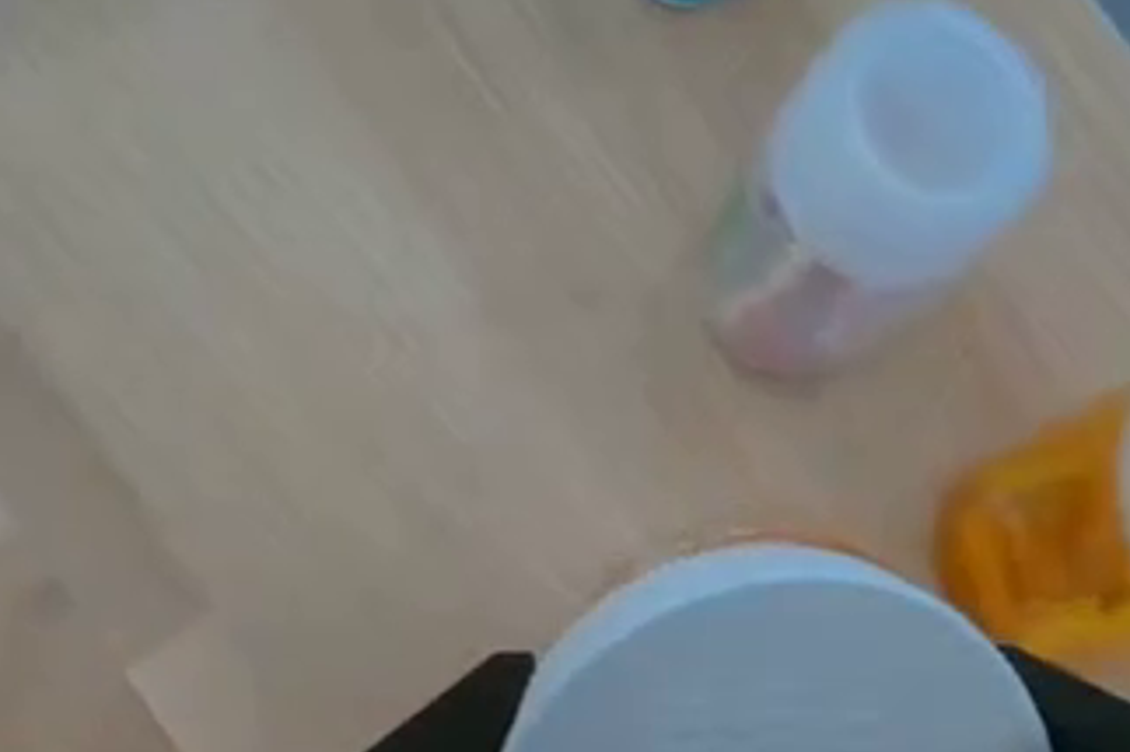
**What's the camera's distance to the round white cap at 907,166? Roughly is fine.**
~139 mm

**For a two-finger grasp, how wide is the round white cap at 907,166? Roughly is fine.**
~31 mm

